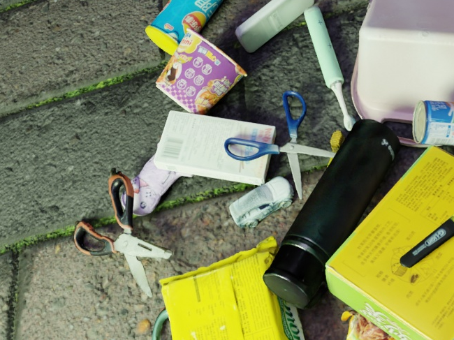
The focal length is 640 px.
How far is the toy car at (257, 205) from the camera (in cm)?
85.5
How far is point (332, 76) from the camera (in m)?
0.909
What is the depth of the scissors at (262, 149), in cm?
86.4
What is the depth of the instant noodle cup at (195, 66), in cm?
94.2
